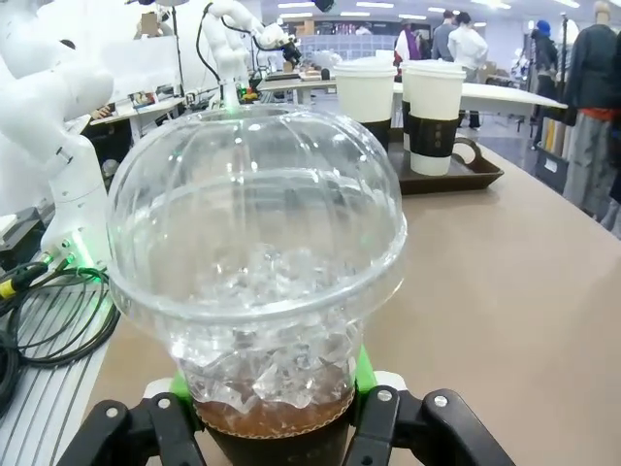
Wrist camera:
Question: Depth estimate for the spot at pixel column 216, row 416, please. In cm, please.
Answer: I'd say 9.6 centimetres.

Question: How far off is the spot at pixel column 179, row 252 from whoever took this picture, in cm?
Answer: Maybe 8.5 centimetres.

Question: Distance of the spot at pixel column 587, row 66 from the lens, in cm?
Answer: The depth is 170.4 centimetres.

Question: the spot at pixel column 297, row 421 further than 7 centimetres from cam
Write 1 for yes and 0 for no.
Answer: 1

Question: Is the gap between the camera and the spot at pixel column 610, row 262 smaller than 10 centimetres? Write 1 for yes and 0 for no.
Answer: 0

